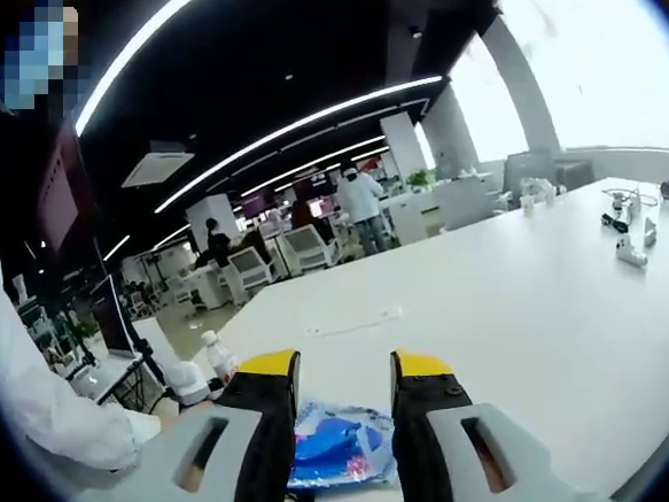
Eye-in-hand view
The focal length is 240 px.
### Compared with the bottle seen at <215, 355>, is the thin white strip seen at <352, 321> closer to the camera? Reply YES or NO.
NO

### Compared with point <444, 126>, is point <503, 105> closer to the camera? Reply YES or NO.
YES

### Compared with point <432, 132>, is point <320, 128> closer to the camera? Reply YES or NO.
YES

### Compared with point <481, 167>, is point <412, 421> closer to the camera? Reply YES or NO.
YES

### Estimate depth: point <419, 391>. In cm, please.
Around 7 cm.

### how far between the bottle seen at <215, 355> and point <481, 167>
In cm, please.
That's roughly 478 cm.

